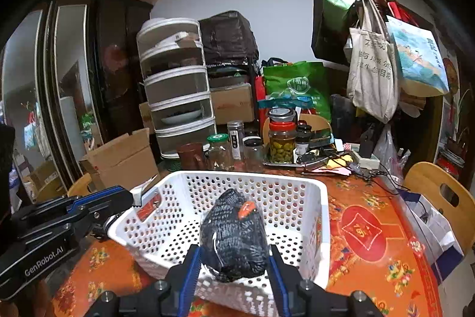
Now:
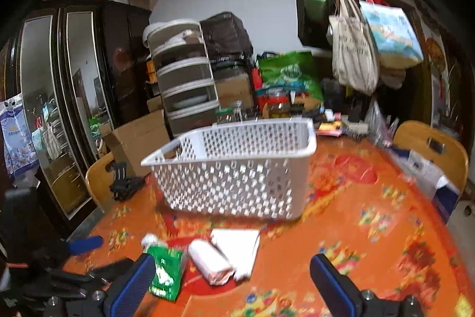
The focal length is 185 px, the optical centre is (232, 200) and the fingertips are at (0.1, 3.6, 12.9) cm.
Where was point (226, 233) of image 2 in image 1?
out of view
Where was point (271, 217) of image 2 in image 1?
[258, 314]
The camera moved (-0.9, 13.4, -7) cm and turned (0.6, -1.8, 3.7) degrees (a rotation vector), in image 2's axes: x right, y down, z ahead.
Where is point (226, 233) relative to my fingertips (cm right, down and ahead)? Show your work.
In image 1: out of view, so can't triangulate
Depth by eye: about 26.8 cm
Right of the camera = (x - centre x) * depth / focal length = (226 - 232) * 26.8 / 185 = -0.9 cm
Down from the camera = (y - centre y) * depth / focal length = (233 - 200) * 26.8 / 185 = 4.8 cm
Offset = (right, down, depth) - fingertips = (-0.9, 4.8, 26.8) - (0.1, 3.6, 12.9) = (-1.0, 1.2, 13.9) cm
If I closed now, would that point be between the fingertips? no
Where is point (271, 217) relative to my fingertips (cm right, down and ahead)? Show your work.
In image 1: (258, 314)
Lens distortion: too large to triangulate
Depth by eye: about 29.2 cm
Right of the camera: about 6.3 cm
Down from the camera: about 2.6 cm
Offset = (right, down, depth) - fingertips = (6.3, 2.6, 29.2) - (0.1, 3.6, 12.9) = (6.2, -1.0, 16.3) cm
If I closed now, would that point be between the fingertips? no
